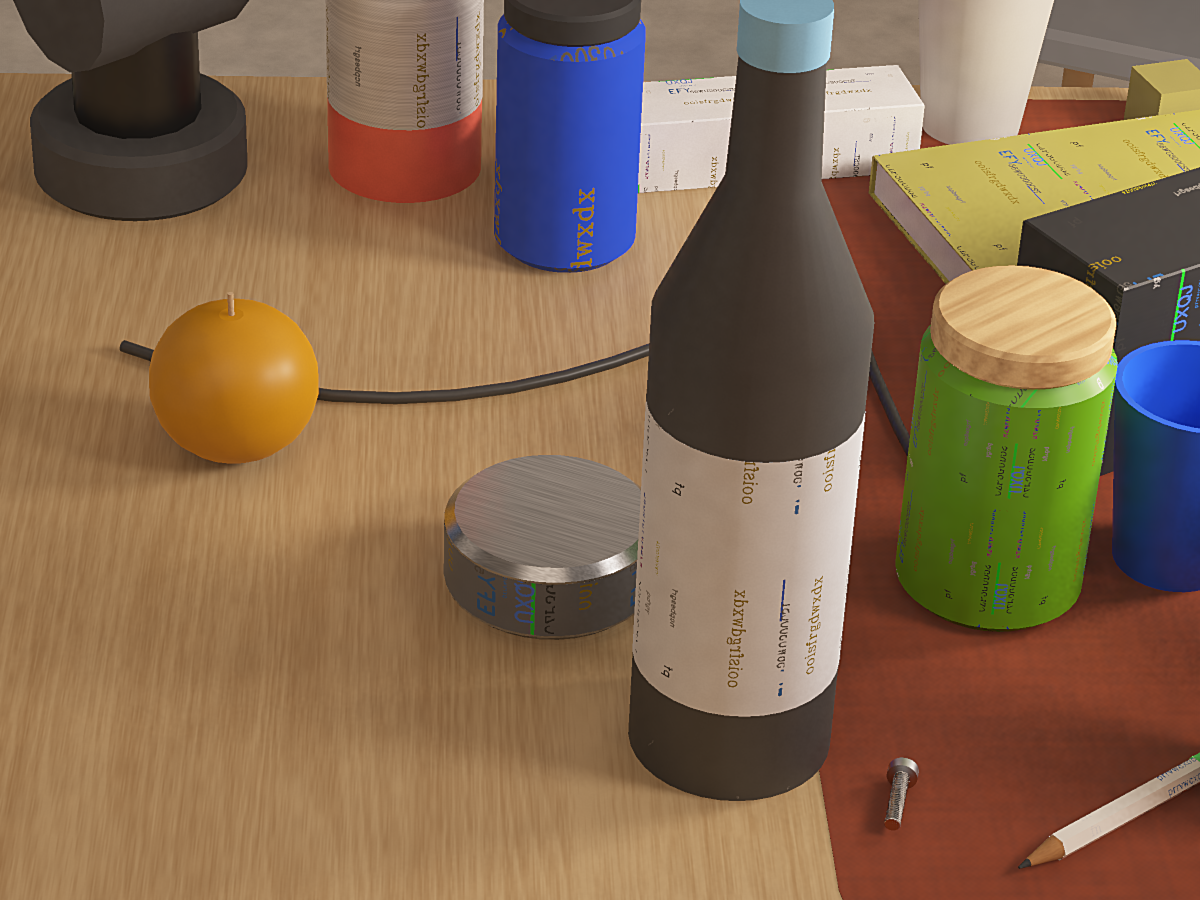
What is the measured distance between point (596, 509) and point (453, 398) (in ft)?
0.469

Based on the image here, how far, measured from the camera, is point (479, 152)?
143.4 centimetres

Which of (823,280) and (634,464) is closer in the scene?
(823,280)

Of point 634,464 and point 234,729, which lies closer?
point 234,729

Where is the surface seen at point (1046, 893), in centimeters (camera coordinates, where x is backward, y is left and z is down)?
(-102.4, -15.8, 15.7)

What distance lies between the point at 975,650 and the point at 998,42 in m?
0.415

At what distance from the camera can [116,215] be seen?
1385 millimetres

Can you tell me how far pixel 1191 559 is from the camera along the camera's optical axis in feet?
3.813

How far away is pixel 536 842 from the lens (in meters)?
1.037

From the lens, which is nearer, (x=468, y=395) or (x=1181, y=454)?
(x=1181, y=454)

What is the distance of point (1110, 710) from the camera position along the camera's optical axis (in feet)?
3.641

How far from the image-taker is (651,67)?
3.135 m

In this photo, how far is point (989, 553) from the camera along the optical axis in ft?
3.675

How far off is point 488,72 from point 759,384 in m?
2.196

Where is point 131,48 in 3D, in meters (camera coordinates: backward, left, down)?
(-1.351, 0.218, -0.187)

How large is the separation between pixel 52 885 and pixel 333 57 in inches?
20.28

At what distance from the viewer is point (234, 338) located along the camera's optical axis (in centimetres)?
118.9
